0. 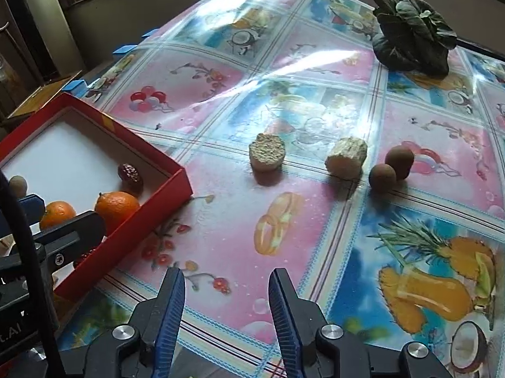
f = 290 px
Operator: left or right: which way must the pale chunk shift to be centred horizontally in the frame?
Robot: left
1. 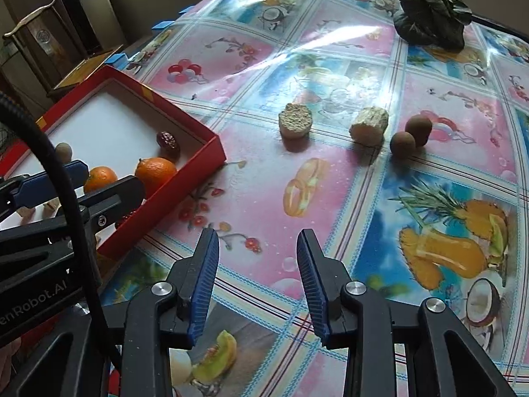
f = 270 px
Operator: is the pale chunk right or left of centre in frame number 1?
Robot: right
